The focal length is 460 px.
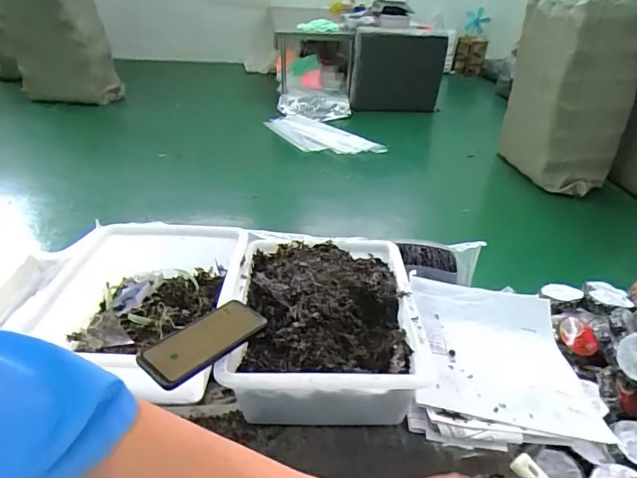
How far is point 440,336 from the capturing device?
81.9 centimetres

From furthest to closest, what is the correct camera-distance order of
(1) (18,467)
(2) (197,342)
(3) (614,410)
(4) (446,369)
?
1. (3) (614,410)
2. (4) (446,369)
3. (2) (197,342)
4. (1) (18,467)

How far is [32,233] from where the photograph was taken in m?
2.490

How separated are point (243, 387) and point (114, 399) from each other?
0.875 ft

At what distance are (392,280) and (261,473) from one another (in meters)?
0.477

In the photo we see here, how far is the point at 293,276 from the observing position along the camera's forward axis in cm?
76.9

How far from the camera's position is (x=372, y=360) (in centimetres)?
65.8

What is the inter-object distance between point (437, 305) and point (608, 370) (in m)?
1.015

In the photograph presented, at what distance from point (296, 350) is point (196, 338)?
139mm

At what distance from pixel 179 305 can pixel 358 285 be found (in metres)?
0.325

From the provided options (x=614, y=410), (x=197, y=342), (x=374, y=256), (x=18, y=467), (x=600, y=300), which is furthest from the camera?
(x=600, y=300)

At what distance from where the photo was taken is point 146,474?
0.324 meters

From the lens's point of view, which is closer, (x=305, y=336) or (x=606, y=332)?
(x=305, y=336)

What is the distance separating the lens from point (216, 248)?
0.890 metres

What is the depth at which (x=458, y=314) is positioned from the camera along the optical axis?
88.5 cm

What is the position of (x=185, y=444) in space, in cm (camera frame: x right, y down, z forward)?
(-9.6, 14.9, 33.7)

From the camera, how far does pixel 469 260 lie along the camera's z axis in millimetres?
1073

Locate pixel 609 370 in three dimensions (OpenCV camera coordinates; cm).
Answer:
(95.6, 43.3, 152.7)

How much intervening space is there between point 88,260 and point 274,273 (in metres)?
0.379

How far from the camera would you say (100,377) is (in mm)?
324

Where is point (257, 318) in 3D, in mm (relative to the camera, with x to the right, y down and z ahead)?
(-85, 110, 644)

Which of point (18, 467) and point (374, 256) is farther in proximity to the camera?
point (374, 256)

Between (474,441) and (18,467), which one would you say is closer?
(18,467)
